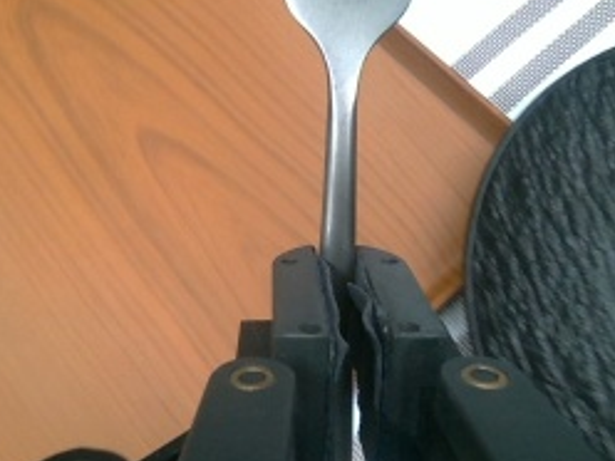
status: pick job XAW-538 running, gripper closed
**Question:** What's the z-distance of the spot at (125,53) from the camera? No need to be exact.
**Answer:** Approximately 269 millimeters

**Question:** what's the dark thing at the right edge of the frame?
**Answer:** a black textured plate

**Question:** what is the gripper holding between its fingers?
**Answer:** The gripper is holding a metal utensil by its handle.

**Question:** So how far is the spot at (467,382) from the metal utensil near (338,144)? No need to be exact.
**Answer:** Approximately 47 millimeters

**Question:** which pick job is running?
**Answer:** The running pick job is XAW-538.

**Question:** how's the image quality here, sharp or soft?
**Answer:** a bit soft and low-res

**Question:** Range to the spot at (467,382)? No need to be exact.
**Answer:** Approximately 69 millimeters

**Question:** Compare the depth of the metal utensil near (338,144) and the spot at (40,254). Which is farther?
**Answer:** The spot at (40,254)

